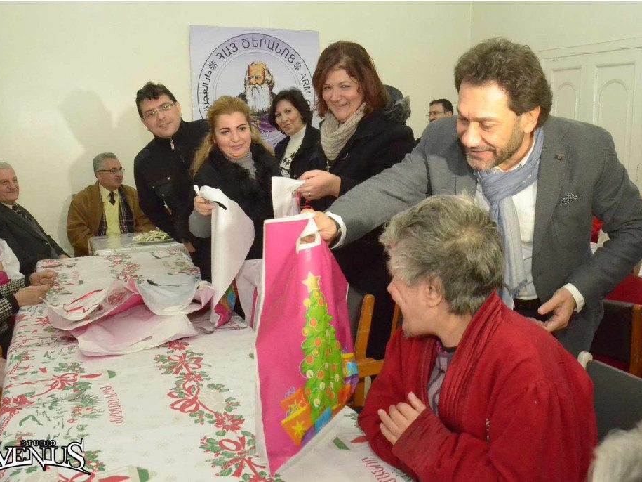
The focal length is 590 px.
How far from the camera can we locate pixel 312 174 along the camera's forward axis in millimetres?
2117

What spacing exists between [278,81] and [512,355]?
557 centimetres

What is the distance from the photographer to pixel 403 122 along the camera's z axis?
2490 mm

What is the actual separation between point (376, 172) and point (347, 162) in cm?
13

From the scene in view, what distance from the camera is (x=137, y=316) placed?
2.14m

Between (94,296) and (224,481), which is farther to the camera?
(94,296)

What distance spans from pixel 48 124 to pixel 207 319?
4.28 m

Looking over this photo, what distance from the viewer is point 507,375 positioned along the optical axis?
3.69ft

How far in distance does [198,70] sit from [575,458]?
5635mm

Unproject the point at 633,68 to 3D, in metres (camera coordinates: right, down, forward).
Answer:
(2.82, -1.55, 5.36)

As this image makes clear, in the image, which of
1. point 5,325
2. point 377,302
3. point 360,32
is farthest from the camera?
point 360,32

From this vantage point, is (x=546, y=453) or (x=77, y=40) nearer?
(x=546, y=453)

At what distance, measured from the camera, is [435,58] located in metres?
7.11

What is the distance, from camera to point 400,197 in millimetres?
1925

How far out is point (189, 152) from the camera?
160 inches

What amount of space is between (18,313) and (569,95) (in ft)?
18.1

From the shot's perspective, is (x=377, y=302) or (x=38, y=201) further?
(x=38, y=201)

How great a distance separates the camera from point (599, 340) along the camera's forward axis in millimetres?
2539

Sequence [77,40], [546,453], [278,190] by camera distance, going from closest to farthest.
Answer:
[546,453], [278,190], [77,40]

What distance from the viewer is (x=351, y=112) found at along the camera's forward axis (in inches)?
96.9

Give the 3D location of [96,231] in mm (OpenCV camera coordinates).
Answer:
(-2165, -91, 5606)

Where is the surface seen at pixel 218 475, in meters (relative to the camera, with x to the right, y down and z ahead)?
(-0.22, 0.50, 1.25)

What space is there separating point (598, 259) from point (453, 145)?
1.84ft
